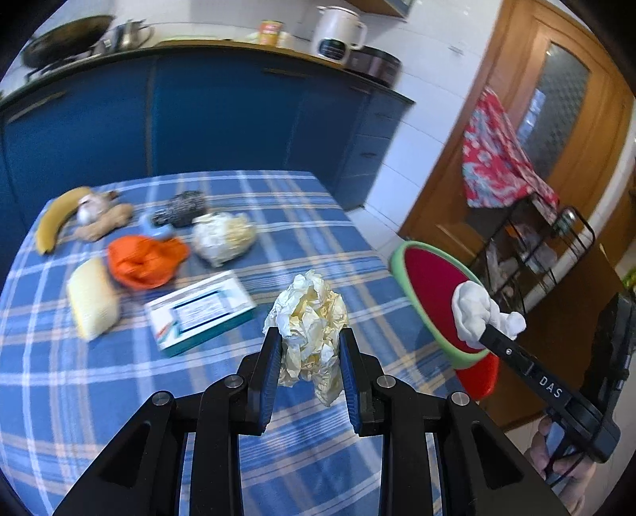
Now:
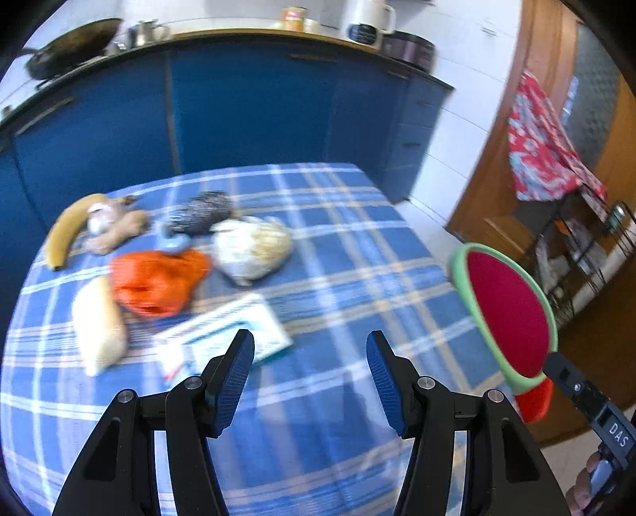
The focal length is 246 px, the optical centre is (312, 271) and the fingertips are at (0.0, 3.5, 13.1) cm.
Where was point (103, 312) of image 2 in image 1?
[98, 287]
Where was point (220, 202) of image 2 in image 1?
[198, 200]
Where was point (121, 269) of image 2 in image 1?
[122, 246]
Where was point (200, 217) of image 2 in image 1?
[180, 212]
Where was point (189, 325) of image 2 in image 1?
[174, 294]
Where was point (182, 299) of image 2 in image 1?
[168, 274]
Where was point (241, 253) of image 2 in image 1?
[219, 238]
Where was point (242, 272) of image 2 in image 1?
[218, 255]
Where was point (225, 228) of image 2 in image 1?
[205, 220]
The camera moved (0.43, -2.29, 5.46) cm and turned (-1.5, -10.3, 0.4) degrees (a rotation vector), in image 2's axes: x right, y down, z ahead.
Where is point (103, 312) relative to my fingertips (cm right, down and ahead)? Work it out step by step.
Same point in image 1: (98, 287)
Lens distortion: large, but it has little effect on this depth
Without the rotation = (98, 287) rotated by (1.5, 10.3, -0.4) degrees = (166, 280)
Disparity in x = 166 - 103 = 63 px
Pixels from centre = 166 - 312 = -146 px
Depth = (focal length · move right - pixels from centre · move ahead) / disparity = (246 · 0.43 - (-146) · 5.46) / 63 = (105.78 - (-797.16)) / 63 = 902.94 / 63 = 14.3 cm
Right of the camera ≈ -16.9 cm
Down from the camera ≈ 3.3 cm
Offset = (right, down, depth) - fingertips = (-16.9, 3.3, 14.3) - (0.0, 3.5, 13.1) = (-16.9, -0.2, 1.2) cm
If I closed now, would that point be between the fingertips? no
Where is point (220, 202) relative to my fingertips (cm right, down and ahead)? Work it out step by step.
Same point in image 1: (198, 200)
Lens distortion: too large to triangulate
Depth by eye ≈ 23.2 cm
Right of the camera ≈ -9.4 cm
Down from the camera ≈ -7.1 cm
Offset = (right, down, depth) - fingertips = (-9.4, -7.1, 23.2) - (0.0, 3.5, 13.1) = (-9.4, -10.6, 10.1) cm
If I closed now, would that point be between the fingertips? no
